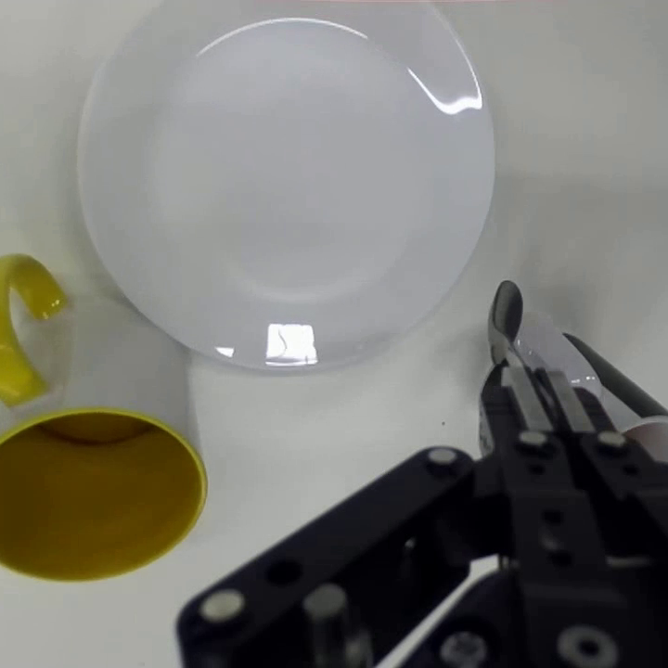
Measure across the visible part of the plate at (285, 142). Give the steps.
Physical size ~ 18.9 cm
Edge pixels: (79, 185), (492, 185)
Size in the image = 492 - 79 = 413 px
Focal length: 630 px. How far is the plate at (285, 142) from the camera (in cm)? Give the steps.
Distance = focal length * physical size / size in the image = 630 * 18.9 / 413 = 28.8 cm
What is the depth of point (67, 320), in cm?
27.3
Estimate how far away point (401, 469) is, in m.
0.116
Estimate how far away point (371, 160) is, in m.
0.311
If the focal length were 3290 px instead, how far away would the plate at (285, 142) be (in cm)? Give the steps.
Distance = focal length * physical size / size in the image = 3290 * 18.9 / 413 = 150.6 cm
